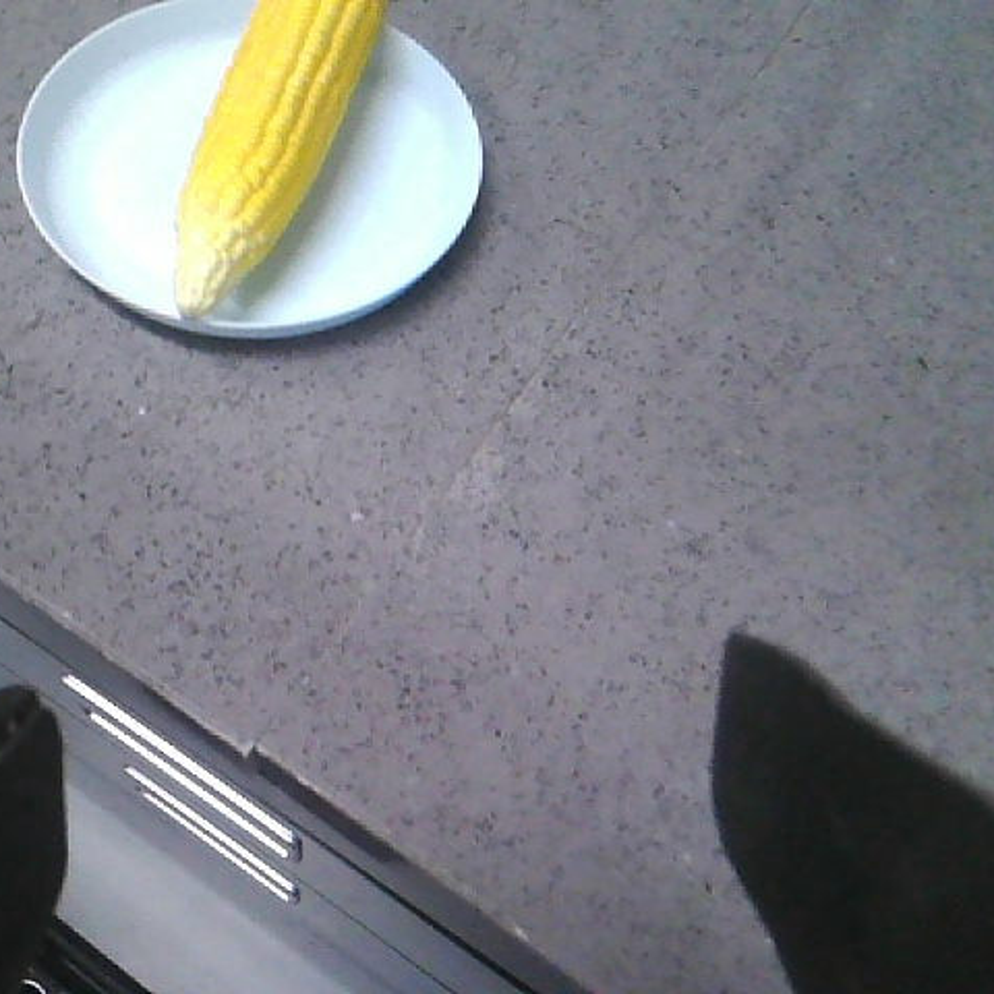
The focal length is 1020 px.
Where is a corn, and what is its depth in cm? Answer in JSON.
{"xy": [303, 56], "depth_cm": 38.6}
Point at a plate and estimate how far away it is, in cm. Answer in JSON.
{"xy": [114, 119], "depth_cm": 43.1}
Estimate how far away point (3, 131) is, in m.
0.428
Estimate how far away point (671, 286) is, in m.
0.417
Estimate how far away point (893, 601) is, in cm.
35.8
